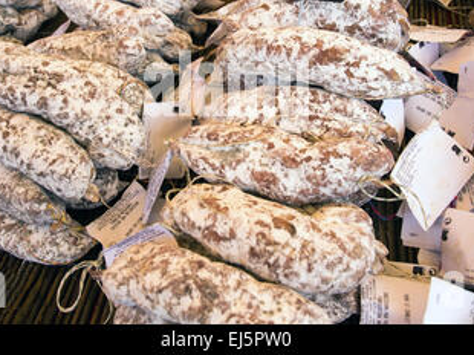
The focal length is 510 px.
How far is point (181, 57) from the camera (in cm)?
58.5
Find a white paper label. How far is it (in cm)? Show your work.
Pixel: (431, 173)
Endpoints: (419, 224), (442, 130)
Size in the image = √((442 − 419)² + (224 − 130)²) = 97 px
Actual size ≈ 8.4 cm
Depth = focal length × actual size / size in the image = 510 × 8.4 / 97 = 44.2 cm
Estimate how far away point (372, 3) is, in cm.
49.0
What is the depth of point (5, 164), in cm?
48.1
